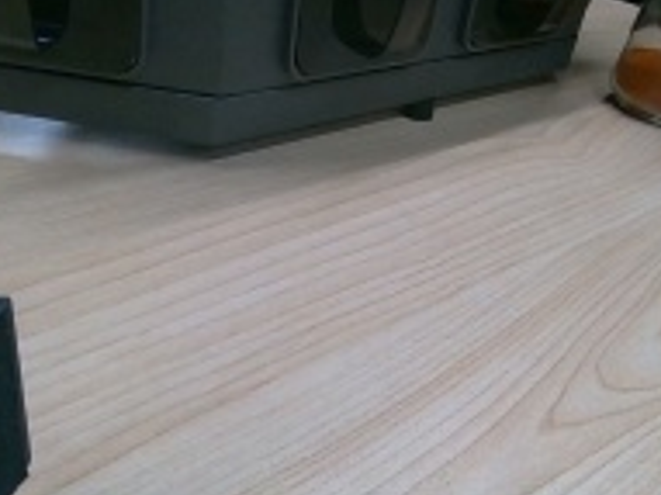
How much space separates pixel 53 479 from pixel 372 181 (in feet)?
0.68

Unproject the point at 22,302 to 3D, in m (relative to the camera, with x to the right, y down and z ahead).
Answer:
(-0.095, 0.017, 0.227)

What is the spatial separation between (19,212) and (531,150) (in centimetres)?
26.2

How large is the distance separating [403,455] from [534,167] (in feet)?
0.76

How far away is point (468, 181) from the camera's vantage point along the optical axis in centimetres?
35.8

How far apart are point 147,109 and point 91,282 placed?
4.15 inches

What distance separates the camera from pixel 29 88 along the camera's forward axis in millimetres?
320

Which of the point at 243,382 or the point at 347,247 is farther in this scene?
the point at 347,247

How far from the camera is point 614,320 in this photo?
0.888ft

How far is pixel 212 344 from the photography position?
223 mm

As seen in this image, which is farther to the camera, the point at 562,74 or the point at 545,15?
the point at 562,74

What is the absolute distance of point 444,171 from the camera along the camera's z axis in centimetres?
36.5

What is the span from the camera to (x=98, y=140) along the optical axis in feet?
1.10

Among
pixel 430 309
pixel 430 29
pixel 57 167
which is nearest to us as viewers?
pixel 430 309

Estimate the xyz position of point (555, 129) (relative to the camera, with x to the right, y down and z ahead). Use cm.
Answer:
(12.9, -6.7, 44.2)

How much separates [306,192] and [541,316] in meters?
0.11

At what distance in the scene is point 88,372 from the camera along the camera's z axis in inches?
8.03

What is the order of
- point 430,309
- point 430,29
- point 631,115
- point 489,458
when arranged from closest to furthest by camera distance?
1. point 489,458
2. point 430,309
3. point 430,29
4. point 631,115

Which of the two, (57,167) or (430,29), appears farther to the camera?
(430,29)

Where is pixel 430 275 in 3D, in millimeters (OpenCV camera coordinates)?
(36, 10, 278)

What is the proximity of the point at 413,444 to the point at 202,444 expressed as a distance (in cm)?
5.6

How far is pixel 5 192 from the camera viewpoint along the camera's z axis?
0.28 m

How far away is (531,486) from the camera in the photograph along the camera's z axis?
19.3cm
